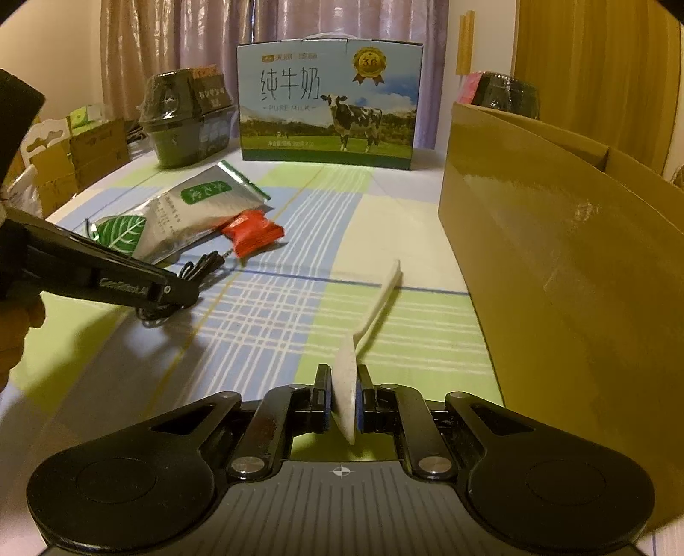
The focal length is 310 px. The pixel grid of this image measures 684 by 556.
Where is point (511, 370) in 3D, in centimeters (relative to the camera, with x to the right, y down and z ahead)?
(9.2, 4.0, 15.1)

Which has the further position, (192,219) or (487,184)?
(192,219)

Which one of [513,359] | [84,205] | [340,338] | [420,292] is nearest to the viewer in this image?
[513,359]

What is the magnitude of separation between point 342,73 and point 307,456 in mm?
455

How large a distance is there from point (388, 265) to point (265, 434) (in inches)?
8.23

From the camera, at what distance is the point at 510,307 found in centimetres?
15.9

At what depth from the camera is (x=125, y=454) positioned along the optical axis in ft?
0.167

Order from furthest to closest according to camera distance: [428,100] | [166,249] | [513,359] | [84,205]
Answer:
1. [428,100]
2. [84,205]
3. [166,249]
4. [513,359]

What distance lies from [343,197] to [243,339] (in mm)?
232

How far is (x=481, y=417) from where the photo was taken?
77 mm

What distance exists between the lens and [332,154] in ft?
1.501

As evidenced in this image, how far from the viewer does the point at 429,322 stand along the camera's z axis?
0.212 metres

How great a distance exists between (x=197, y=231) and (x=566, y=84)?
0.713m

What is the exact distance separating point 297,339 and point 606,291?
167mm

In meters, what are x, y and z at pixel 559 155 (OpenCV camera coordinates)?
(0.092, -0.059, 0.102)

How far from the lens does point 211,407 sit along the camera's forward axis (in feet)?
0.263

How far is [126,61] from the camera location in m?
1.114

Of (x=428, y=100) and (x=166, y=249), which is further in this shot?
(x=428, y=100)

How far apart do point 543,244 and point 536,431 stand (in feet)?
0.309

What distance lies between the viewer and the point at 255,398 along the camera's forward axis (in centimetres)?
16.2

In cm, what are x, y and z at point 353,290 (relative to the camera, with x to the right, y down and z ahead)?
(1.0, -0.3, 23.6)

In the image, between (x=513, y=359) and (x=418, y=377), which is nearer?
(x=513, y=359)

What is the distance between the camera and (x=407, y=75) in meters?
0.361
